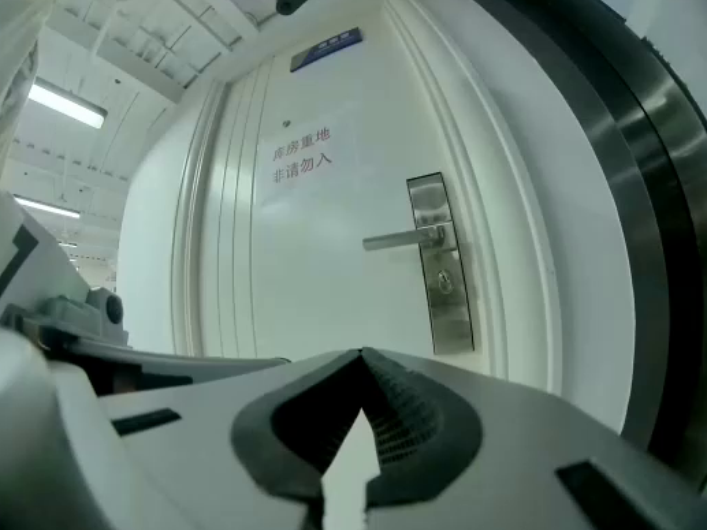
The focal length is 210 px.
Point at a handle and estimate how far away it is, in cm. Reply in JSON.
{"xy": [431, 235], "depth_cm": 30.8}
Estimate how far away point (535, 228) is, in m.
0.257
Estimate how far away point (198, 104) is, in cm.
80.3
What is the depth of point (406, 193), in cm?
39.6
